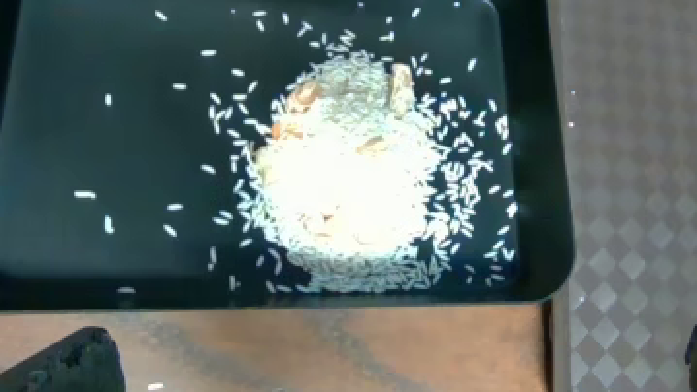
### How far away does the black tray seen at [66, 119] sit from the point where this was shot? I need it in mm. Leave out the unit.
293

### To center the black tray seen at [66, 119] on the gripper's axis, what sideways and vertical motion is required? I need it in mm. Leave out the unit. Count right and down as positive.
(-156, 51)

